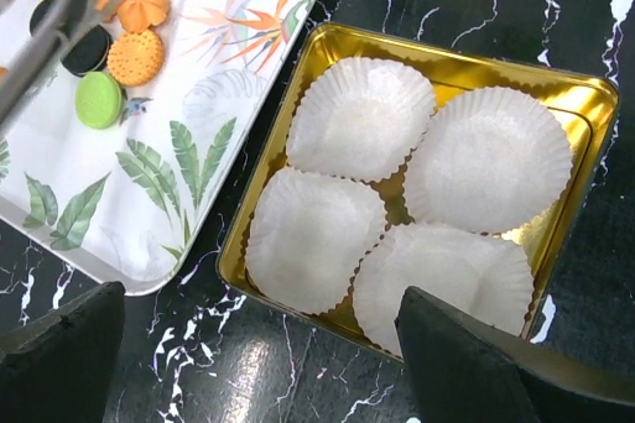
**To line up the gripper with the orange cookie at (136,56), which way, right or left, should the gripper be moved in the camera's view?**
Left.

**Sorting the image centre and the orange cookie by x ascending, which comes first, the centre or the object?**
The object.

